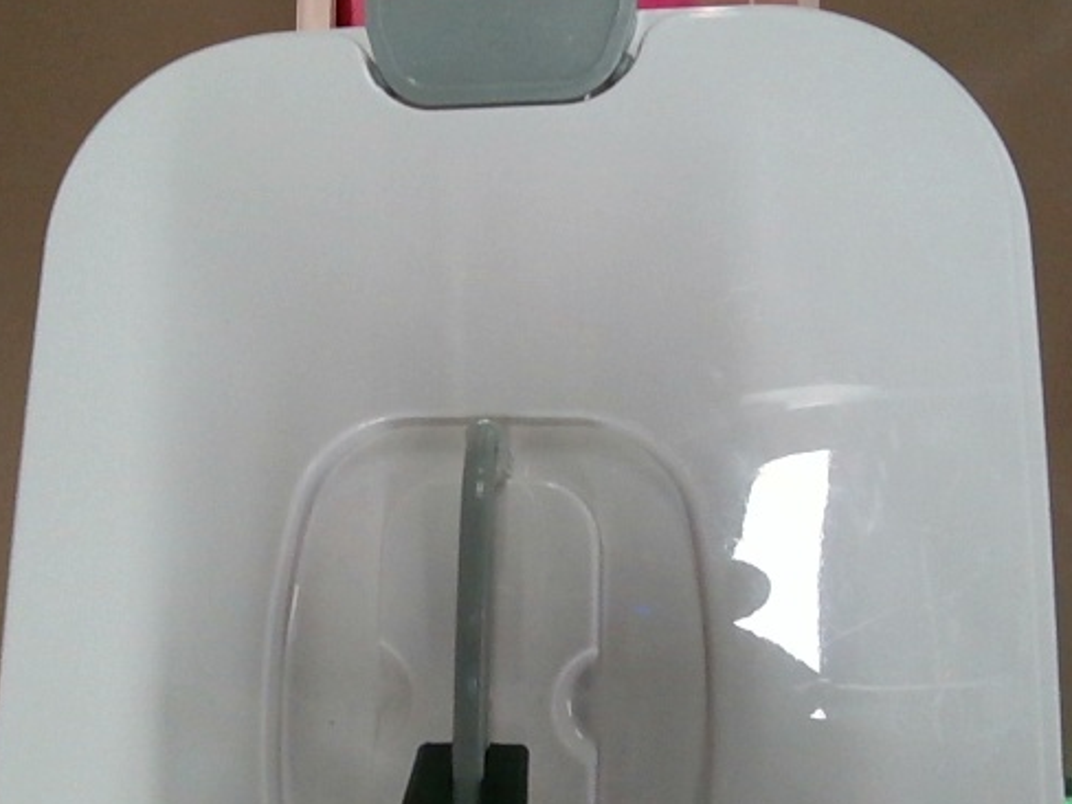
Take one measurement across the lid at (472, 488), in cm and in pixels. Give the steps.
Actual size: about 21.2 cm
Edge pixels: (20, 474), (1047, 506)
Size in pixels = sqrt((1047 - 20)^2 + (506 - 474)^2) = 1027 px
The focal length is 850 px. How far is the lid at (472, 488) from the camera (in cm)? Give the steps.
Depth = focal length * actual size / size in pixels = 850 * 21.2 / 1027 = 17.5 cm
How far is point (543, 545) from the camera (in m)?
0.182
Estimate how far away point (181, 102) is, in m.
0.190
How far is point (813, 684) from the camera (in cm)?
16.8
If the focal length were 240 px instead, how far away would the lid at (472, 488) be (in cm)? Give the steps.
Depth = focal length * actual size / size in pixels = 240 * 21.2 / 1027 = 5.0 cm
